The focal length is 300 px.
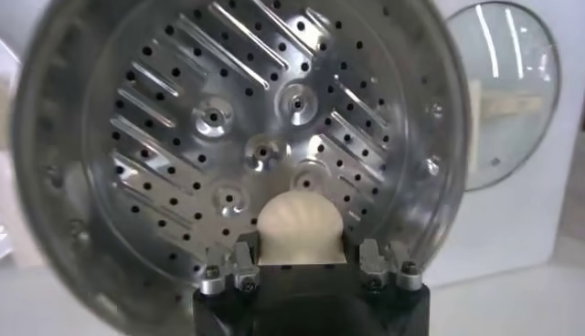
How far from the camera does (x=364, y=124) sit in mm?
270

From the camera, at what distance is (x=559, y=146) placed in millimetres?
524

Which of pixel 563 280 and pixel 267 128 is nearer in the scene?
pixel 267 128

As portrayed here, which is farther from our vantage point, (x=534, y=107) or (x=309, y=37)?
(x=534, y=107)

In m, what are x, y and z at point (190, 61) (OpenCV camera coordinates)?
(-0.082, -0.085, 0.234)

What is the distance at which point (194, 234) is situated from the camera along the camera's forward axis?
0.262m

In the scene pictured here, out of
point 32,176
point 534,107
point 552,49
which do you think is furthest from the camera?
point 552,49

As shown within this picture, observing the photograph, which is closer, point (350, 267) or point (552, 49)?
point (350, 267)

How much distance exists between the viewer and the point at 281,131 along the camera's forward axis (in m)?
0.260

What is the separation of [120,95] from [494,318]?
72.1 centimetres

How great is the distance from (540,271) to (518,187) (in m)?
0.208

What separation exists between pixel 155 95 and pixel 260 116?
8.2 centimetres

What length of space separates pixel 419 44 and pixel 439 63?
21 mm

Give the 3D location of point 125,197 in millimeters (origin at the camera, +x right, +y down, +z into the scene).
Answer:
(-134, 21, 236)

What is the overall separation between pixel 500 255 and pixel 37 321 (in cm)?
75.0

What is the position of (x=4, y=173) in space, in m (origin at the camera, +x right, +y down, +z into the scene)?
(-0.338, 0.002, 0.349)

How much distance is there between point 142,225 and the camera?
0.243 meters

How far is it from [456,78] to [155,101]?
22.6cm

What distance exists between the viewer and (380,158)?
27.7cm

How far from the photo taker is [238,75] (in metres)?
0.244

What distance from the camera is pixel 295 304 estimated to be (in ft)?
0.437

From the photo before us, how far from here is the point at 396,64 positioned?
0.823ft

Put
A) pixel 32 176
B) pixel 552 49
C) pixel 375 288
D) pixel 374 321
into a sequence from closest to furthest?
pixel 374 321 → pixel 375 288 → pixel 32 176 → pixel 552 49
